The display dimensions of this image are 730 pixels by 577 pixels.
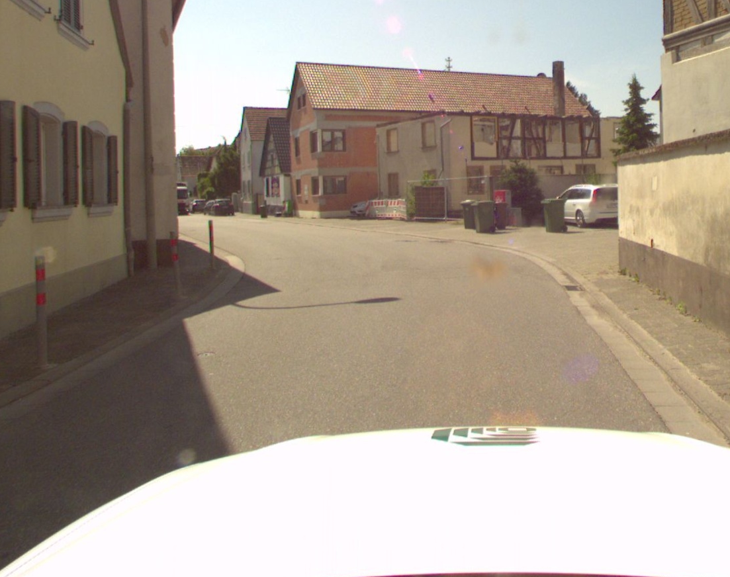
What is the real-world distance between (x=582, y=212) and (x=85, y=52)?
15.9m

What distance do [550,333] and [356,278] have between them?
520cm

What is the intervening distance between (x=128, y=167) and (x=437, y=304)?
7.61 meters

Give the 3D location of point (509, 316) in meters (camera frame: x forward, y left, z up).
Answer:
(7.51, -1.75, -0.32)

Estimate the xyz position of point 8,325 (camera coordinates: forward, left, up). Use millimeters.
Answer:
(8209, 3888, -325)

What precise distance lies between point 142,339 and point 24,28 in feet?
13.7

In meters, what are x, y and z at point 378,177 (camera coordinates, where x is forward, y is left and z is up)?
(42.75, -1.12, 7.38)

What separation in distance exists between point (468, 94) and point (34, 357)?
42829 mm

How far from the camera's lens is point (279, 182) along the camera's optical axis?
51.8 meters

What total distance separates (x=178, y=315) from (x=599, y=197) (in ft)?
52.0

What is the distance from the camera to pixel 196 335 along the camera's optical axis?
754 cm

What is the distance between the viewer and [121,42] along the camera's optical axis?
1247cm

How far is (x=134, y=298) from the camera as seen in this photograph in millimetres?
10317

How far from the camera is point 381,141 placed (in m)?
37.8

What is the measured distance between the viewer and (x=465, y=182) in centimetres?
3159

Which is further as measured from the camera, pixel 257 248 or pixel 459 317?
pixel 257 248

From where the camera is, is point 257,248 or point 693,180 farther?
point 257,248

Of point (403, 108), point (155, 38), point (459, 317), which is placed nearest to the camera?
point (459, 317)

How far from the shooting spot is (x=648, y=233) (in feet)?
27.5

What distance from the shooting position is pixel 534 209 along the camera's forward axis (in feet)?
79.5

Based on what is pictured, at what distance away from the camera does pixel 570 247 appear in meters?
15.2

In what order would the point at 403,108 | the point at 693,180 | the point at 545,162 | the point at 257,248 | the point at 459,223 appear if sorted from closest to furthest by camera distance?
the point at 693,180 → the point at 257,248 → the point at 459,223 → the point at 545,162 → the point at 403,108

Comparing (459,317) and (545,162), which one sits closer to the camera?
(459,317)
